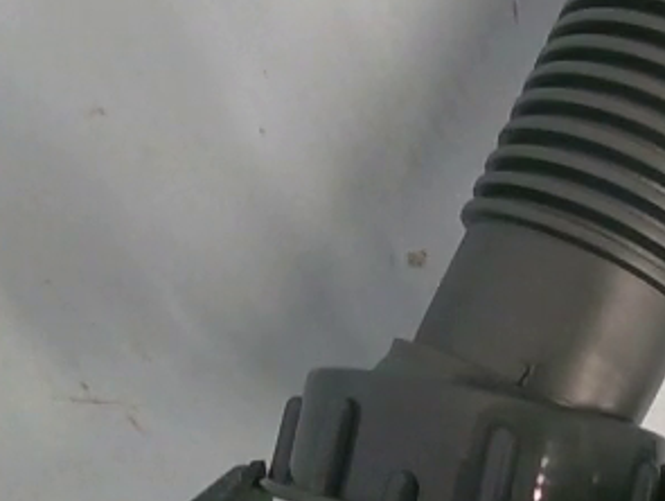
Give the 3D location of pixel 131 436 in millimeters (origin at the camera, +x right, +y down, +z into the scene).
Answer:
(-39, 37, 179)

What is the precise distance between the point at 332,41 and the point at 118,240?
57mm

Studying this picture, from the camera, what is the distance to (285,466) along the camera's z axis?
0.132 metres

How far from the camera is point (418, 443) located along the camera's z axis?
0.383 feet

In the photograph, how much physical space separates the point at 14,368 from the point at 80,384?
12 mm

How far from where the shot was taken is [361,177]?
0.186m

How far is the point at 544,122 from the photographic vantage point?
0.443 feet

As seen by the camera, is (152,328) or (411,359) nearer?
(411,359)

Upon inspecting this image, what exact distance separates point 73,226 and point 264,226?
35mm

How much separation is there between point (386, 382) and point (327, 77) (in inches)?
3.22

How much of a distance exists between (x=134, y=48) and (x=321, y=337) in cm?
6.5

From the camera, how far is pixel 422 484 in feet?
0.377

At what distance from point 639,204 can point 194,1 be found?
9.6cm

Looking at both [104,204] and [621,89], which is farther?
[104,204]

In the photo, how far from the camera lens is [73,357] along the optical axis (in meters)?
0.177

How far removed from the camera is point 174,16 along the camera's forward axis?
0.179 metres

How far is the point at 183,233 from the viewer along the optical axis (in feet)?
0.591

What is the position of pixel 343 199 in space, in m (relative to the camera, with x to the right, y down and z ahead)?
(0.003, -0.010, 0.185)

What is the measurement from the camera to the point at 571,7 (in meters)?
0.148

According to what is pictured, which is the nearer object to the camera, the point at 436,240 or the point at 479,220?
the point at 479,220

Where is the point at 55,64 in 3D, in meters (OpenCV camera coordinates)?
(-0.049, -0.033, 0.176)
